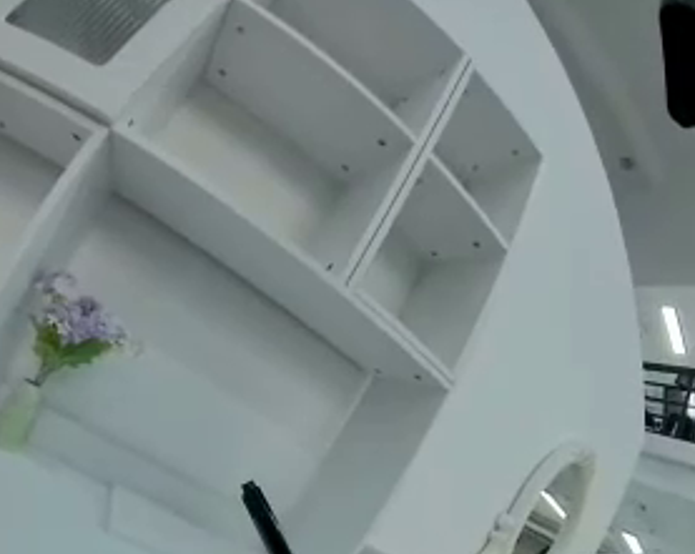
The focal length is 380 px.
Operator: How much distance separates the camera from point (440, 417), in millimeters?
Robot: 702 millimeters
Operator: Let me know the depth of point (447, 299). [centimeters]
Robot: 88.4 centimeters
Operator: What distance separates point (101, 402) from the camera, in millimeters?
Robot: 590 millimeters
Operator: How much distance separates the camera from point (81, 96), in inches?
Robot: 17.1 inches
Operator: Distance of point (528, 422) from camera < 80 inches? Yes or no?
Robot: yes
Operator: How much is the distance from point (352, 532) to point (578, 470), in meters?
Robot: 1.297 meters
